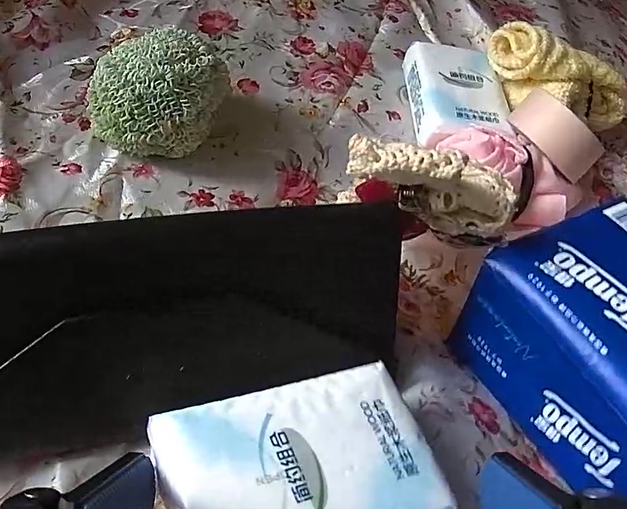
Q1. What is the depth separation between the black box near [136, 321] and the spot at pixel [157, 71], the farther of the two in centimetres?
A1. Close to 7.6 centimetres.

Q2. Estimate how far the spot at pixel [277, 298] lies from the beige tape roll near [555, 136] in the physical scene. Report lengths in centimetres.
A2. Around 16.4 centimetres, point to point.

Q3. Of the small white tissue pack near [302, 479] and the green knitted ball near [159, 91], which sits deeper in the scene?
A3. The green knitted ball is deeper.

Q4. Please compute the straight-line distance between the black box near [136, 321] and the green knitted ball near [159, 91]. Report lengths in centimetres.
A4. Best guess: 11.8 centimetres.

